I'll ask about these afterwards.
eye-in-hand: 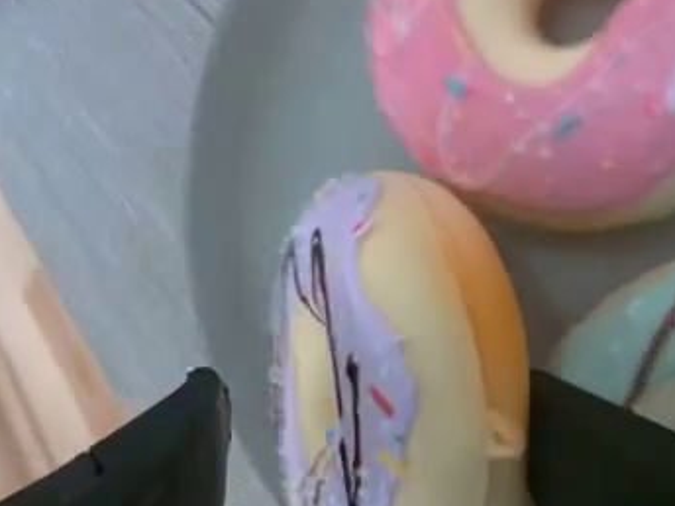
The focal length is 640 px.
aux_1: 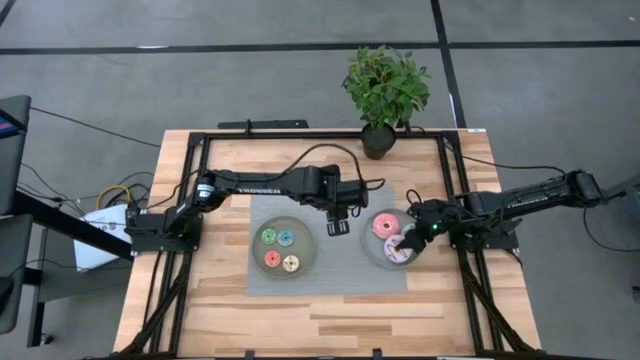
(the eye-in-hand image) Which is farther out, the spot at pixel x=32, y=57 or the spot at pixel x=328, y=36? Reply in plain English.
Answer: Ranking the spot at pixel x=32, y=57 and the spot at pixel x=328, y=36 by depth, the farther comes out as the spot at pixel x=32, y=57.
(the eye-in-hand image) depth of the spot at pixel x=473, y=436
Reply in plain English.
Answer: The camera sees the spot at pixel x=473, y=436 at a depth of 9.3 cm.
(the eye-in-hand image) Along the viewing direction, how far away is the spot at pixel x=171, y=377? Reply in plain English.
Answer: The distance between the lens and the spot at pixel x=171, y=377 is 23.2 cm.
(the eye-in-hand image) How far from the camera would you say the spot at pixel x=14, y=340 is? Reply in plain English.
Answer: The estimated depth of the spot at pixel x=14, y=340 from the camera is 30.9 cm.
